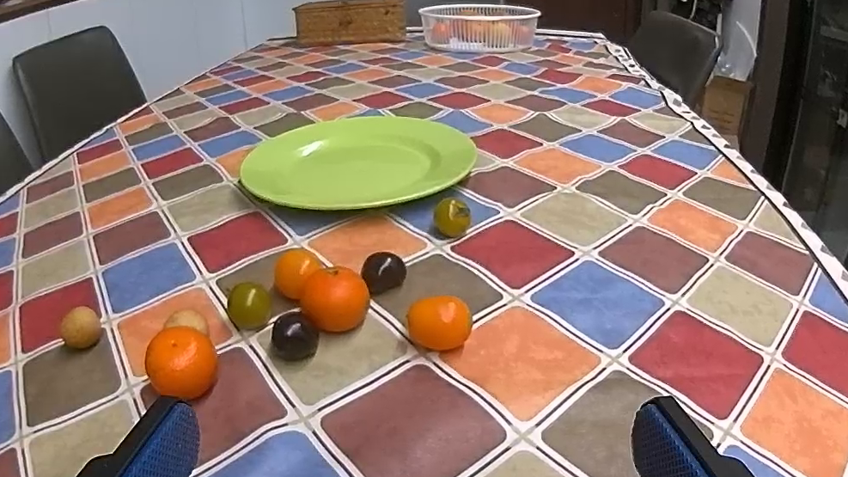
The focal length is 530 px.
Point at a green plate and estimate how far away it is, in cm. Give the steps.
Position in the image: (372, 159)
Opposite edges: (239, 173), (476, 152)
Apparent size = sqrt((476 - 239)^2 + (173 - 152)^2) = 238 px
Actual size: about 21.7 cm
Distance = focal length * actual size / apparent size = 530 * 21.7 / 238 = 48.3 cm
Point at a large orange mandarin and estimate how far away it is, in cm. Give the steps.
Position in the image: (333, 302)
Opposite edges: (301, 299), (369, 299)
Apparent size = 369 - 301 = 68 px
Actual size: about 3.8 cm
Distance = focal length * actual size / apparent size = 530 * 3.8 / 68 = 29.6 cm
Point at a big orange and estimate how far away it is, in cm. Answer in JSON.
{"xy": [295, 264], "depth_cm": 31.8}
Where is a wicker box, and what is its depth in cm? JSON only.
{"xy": [344, 20], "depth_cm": 111.6}
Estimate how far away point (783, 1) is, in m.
1.46
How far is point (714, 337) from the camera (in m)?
0.28
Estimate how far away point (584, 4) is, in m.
2.35
